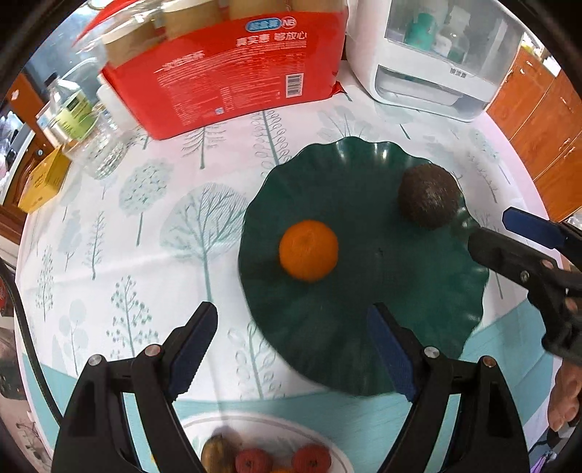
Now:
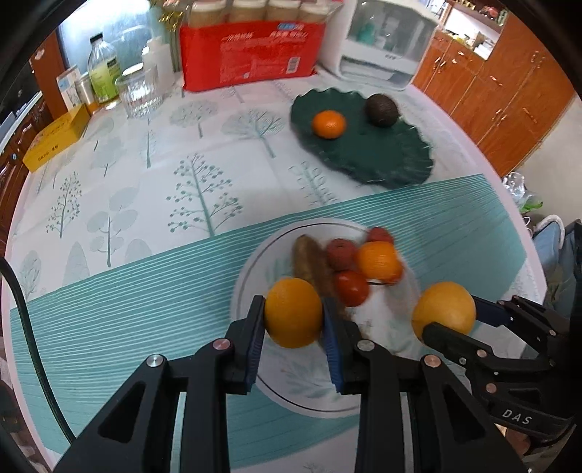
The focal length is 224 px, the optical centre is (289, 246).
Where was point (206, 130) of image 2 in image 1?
[145, 231]
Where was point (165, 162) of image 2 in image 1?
[105, 277]
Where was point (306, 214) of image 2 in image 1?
[233, 405]
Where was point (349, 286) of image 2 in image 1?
out of view
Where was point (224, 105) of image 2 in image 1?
[178, 174]
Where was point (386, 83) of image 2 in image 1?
[448, 110]
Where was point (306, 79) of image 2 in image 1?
[320, 107]
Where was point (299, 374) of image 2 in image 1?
out of view
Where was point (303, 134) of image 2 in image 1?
[250, 281]
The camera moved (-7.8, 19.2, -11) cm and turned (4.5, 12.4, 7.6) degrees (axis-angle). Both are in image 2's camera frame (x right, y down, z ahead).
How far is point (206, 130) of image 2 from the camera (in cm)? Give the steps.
Match in image 1: (145, 231)
Lens distortion: too large to triangulate
Estimated depth ≈ 28.2 cm
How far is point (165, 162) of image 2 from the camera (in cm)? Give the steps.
Match in image 1: (105, 277)
Lens distortion: too large to triangulate
Estimated depth ≈ 25.0 cm
